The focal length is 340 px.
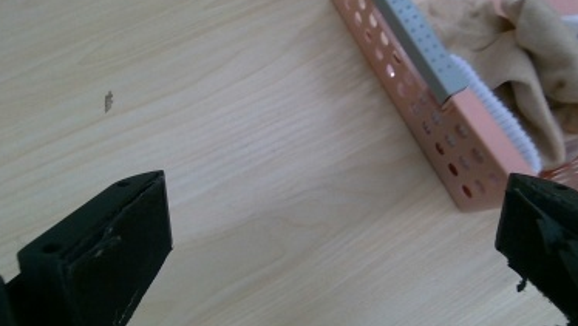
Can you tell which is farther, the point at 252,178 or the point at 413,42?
the point at 252,178

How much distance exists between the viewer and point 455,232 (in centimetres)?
21.1

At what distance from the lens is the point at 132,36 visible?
0.26 meters

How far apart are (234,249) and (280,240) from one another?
2.9 centimetres

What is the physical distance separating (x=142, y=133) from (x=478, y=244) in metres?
0.23

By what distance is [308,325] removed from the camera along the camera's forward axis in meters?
0.20

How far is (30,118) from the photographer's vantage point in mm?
238

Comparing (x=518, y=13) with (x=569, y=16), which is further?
(x=569, y=16)

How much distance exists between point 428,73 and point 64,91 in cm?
24.2

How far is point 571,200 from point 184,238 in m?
0.20

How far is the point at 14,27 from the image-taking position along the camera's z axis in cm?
25.9

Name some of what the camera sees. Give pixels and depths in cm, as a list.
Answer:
- tan cloth (546, 79): 16.6 cm

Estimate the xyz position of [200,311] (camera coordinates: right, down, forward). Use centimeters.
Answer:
(-5.3, 8.9, 20.1)

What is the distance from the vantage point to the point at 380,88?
240 mm

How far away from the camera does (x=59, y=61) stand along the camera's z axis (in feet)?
0.82

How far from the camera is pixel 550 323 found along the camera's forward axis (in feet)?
0.64

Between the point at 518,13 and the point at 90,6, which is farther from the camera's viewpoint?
the point at 90,6

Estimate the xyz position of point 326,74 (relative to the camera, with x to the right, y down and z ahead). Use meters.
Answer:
(0.028, -0.064, 0.244)
